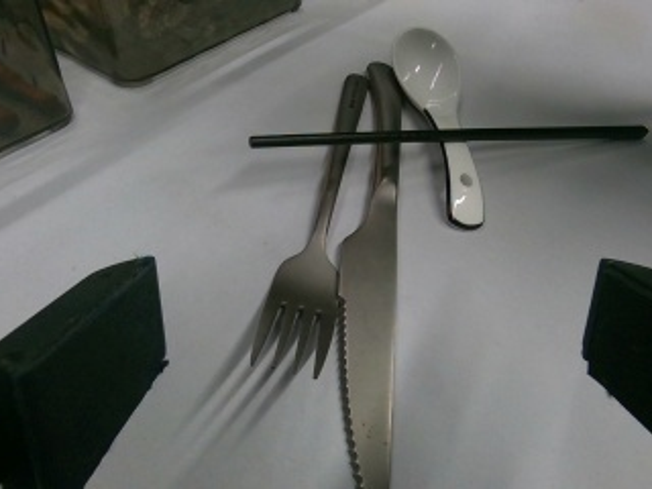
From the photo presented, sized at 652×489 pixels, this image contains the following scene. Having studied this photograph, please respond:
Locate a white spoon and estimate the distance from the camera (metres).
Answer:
(443, 104), 0.225 metres

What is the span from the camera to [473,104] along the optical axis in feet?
0.83

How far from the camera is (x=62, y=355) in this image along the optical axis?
0.06 meters

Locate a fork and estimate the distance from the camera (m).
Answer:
(310, 276), 0.156 m

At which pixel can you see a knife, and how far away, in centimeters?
(371,306), 15.2 centimeters

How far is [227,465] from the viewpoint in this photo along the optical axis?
0.12 metres

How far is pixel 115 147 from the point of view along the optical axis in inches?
7.31

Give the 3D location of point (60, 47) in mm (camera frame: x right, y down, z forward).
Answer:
(-132, -98, 220)

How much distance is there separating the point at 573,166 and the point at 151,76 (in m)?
0.22

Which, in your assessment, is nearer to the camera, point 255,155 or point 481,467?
point 481,467

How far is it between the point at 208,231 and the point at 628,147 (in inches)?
9.40

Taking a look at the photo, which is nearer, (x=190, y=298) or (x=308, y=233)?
(x=190, y=298)

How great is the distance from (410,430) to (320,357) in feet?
0.11

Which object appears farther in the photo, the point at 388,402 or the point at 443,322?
the point at 443,322

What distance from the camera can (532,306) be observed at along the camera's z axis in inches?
6.52

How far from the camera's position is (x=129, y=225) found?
0.16 meters

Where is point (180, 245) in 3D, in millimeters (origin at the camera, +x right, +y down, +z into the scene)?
(-52, 0, 159)

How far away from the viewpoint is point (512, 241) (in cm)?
18.7

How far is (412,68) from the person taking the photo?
237 millimetres

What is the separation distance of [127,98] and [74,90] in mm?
24
